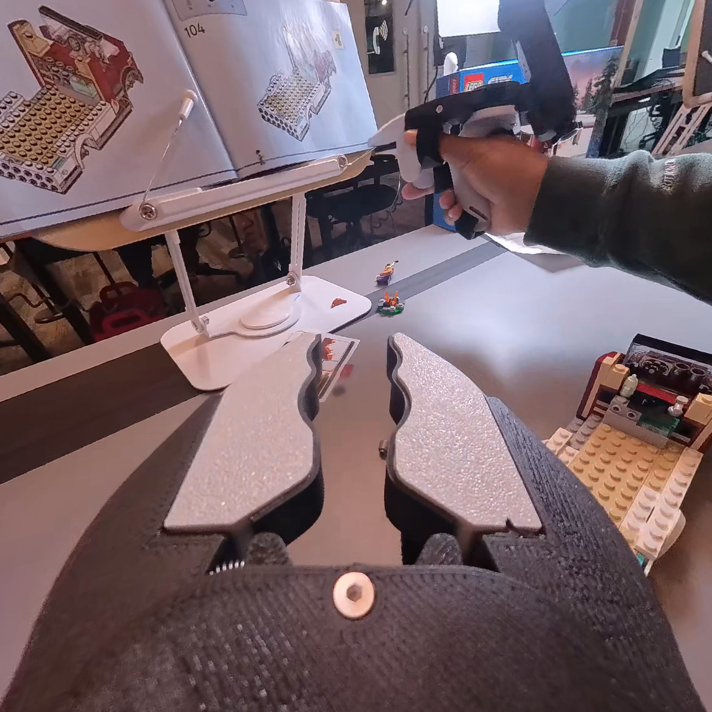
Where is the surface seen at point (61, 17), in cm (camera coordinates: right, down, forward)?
(-17.7, -20.4, 21.0)

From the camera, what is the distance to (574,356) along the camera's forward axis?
0.308 meters

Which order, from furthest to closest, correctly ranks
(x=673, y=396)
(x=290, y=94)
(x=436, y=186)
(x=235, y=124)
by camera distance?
(x=436, y=186) → (x=290, y=94) → (x=235, y=124) → (x=673, y=396)

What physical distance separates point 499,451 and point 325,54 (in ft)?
1.367

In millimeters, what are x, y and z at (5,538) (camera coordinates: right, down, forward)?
(-233, 122, 227)

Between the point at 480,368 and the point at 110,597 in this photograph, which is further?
the point at 480,368

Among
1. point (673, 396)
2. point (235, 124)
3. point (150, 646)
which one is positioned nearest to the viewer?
point (150, 646)

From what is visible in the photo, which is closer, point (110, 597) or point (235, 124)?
point (110, 597)

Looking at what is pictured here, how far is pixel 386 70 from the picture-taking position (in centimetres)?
444.1

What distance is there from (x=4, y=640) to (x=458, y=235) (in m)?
0.654

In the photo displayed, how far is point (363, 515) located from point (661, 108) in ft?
16.980

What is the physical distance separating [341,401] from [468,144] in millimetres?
251

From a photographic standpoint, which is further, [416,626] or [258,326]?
[258,326]

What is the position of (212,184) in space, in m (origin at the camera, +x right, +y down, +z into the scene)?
(-0.113, -0.136, 0.274)

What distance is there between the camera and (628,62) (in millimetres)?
4099

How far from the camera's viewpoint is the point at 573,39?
4109 millimetres

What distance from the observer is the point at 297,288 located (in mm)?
464

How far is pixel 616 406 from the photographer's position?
0.211m

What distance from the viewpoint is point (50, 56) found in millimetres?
208

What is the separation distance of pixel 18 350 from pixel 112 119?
258.7 cm

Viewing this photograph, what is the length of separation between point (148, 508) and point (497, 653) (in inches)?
2.45

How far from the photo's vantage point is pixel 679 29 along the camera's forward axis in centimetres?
400.3

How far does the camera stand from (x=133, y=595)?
5.2 centimetres
